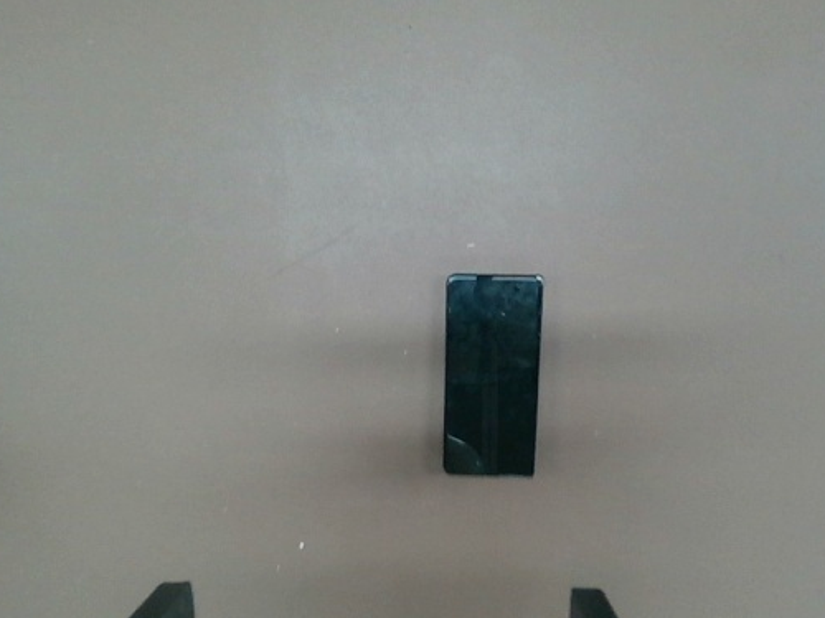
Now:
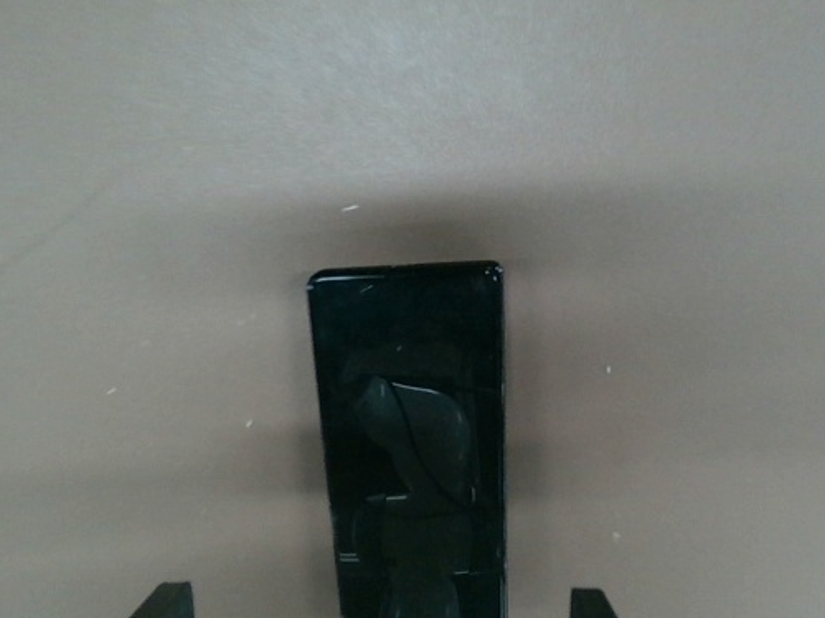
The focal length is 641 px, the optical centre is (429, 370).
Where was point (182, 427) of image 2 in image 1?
[369, 353]
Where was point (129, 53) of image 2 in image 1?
[375, 166]
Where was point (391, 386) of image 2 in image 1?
[484, 335]
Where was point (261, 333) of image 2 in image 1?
[418, 305]
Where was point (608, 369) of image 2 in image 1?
[596, 337]
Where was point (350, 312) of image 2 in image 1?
[467, 295]
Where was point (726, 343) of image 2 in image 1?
[659, 327]
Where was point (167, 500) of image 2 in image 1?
[354, 395]
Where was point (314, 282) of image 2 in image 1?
[450, 279]
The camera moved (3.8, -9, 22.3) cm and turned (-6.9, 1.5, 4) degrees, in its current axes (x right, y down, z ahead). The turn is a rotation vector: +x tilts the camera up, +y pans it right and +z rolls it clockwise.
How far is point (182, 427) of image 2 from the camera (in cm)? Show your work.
In image 1: (369, 353)
Lens distortion: small
With the camera's turn undone = (369, 353) rotated by (6.9, -1.5, -4) degrees = (348, 280)
Shift in x = 348 - 182 = 166 px
Pixels from centre = 348 - 429 = -81 px
Depth = (focal length * move right - pixels from centre * move ahead) / shift = (641 * 3.8 - (-81) * 22.3) / 166 = (2435.8 - (-1806.3)) / 166 = 4242.1 / 166 = 25.6 cm
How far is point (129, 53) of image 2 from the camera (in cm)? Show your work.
In image 1: (375, 166)
Lens distortion: small
With the camera's turn undone = (375, 166) rotated by (6.9, -1.5, -4) degrees = (337, 82)
Shift in x = 337 - 129 = 208 px
Pixels from centre = 337 - 429 = -92 px
Depth = (focal length * move right - pixels from centre * move ahead) / shift = (641 * 3.8 - (-92) * 22.3) / 208 = (2435.8 - (-2051.6)) / 208 = 4487.4 / 208 = 21.6 cm
